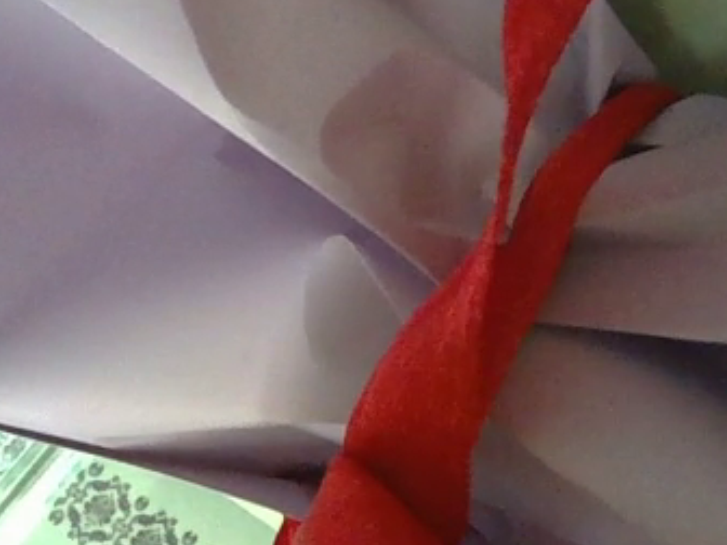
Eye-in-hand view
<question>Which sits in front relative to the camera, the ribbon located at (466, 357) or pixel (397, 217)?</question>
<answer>The ribbon located at (466, 357).</answer>
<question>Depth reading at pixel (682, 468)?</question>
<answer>Around 8 cm.</answer>
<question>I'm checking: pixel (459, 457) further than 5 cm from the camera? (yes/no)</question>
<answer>Yes.</answer>
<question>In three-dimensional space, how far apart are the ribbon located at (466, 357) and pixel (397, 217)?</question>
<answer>Around 3 cm.</answer>
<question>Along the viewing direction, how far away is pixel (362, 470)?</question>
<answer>Around 8 cm.</answer>
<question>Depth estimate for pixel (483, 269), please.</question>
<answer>Around 8 cm.</answer>
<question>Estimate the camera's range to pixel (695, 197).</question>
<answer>Around 8 cm.</answer>
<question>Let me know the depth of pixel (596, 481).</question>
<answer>Around 9 cm.</answer>
